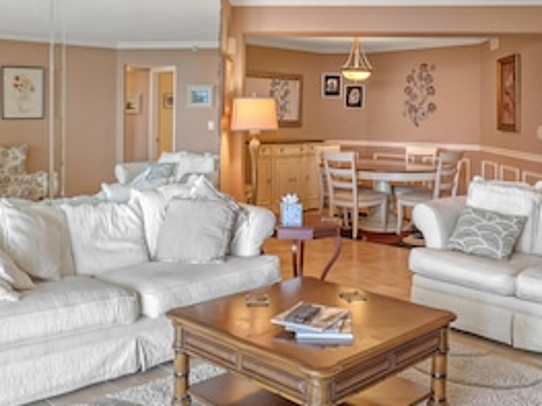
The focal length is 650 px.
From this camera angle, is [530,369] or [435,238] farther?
[435,238]

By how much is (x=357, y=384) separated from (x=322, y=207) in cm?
562

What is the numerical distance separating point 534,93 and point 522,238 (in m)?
2.70

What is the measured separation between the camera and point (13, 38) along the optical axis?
4132 millimetres

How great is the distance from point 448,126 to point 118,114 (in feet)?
16.9

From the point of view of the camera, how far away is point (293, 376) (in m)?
2.49

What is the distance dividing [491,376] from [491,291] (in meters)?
0.61

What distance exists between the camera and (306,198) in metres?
9.03

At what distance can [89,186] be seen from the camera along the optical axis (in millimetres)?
4632

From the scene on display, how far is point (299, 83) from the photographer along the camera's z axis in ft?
30.0

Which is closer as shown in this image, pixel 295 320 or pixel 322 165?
pixel 295 320

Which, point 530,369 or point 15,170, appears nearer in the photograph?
point 530,369

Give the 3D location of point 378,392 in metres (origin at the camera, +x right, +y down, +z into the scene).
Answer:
(0.47, 0.81, 2.96)

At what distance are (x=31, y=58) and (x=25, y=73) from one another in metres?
0.10

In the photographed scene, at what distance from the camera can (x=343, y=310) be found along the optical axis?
296 centimetres

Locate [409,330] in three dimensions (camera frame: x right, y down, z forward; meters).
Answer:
(0.57, 0.51, 2.75)

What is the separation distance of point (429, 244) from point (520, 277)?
0.72 meters

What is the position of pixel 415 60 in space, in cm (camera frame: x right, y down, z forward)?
(200, -198, 881)

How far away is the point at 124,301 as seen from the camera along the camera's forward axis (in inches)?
133

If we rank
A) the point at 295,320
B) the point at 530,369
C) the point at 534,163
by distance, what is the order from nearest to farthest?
the point at 295,320
the point at 530,369
the point at 534,163

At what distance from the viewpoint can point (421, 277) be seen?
14.1ft

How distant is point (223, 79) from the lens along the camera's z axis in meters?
5.52

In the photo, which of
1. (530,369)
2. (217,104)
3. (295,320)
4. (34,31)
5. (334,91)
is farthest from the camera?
(334,91)
